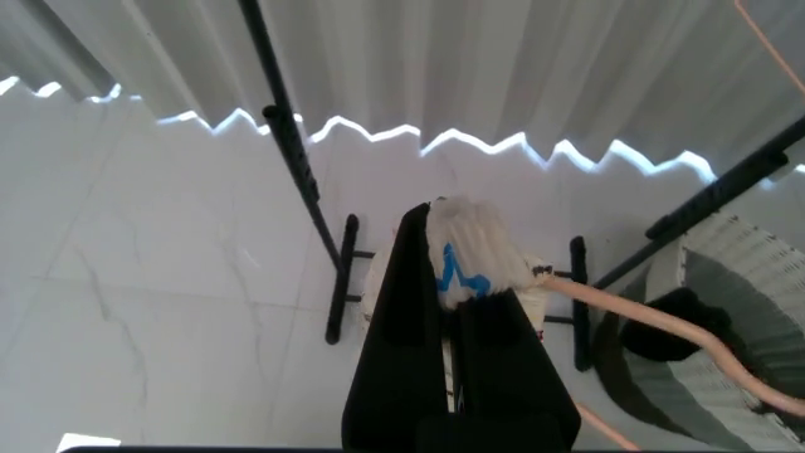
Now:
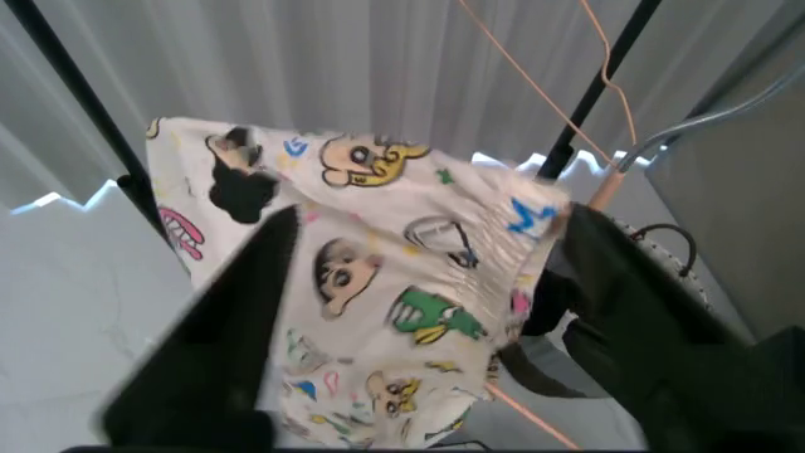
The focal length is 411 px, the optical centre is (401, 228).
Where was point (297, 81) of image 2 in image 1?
[439, 29]
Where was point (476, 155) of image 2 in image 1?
[615, 142]
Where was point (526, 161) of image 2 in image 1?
[674, 159]
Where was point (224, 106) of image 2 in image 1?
[359, 47]
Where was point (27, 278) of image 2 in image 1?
[162, 185]
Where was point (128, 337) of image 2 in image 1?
[236, 258]
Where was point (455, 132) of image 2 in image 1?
[597, 111]
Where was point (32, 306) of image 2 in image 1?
[163, 211]
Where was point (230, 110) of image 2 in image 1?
[364, 52]
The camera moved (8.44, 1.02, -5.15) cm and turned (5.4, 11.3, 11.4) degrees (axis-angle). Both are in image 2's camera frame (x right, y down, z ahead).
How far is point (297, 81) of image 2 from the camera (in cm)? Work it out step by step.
Same point in image 1: (439, 29)
Lens distortion: small
Without the rotation = (439, 29) rotated by (-5.4, -11.3, -11.4) degrees = (323, 77)
Parallax in x = 323 − 297 = 26 px
Pixels from centre = 323 − 401 = -78 px
Depth = (focal length × move right − pixels from centre × move ahead) ÷ parallax = (411 × 8.44 − (-78) × (-5.15)) ÷ 26 = (3468.84 − 401.7) ÷ 26 = 3067.14 ÷ 26 = 118.0 cm
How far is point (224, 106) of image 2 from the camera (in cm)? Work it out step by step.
Same point in image 1: (359, 47)
Lens distortion: small
Without the rotation = (359, 47) rotated by (-5.4, -11.3, -11.4) degrees = (246, 104)
Parallax in x = 246 − 224 = 22 px
Pixels from centre = 246 − 401 = -155 px
Depth = (focal length × move right − pixels from centre × move ahead) ÷ parallax = (411 × 8.44 − (-155) × (-5.15)) ÷ 22 = (3468.84 − 798.25) ÷ 22 = 2670.59 ÷ 22 = 121.4 cm
